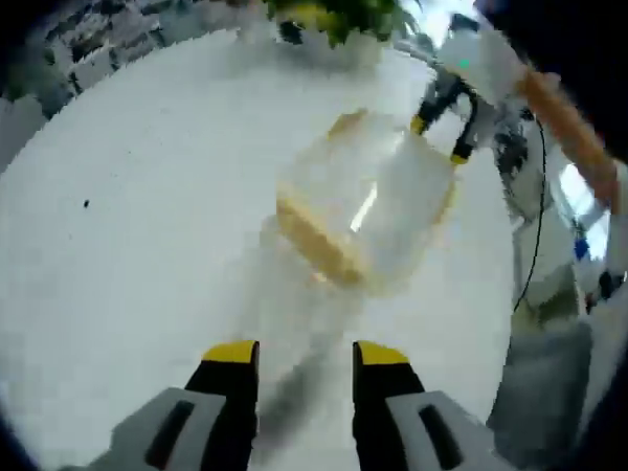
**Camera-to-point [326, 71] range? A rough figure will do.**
Estimated at 47 cm.

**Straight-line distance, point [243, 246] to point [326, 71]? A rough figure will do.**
Just about 54 cm.

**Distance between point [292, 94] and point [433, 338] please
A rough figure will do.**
About 44 cm, straight-line.

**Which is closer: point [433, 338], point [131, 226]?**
Should be point [131, 226].

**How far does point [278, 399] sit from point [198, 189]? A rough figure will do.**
My estimate is 20 cm.

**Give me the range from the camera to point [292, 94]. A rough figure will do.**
The depth is 34 cm.

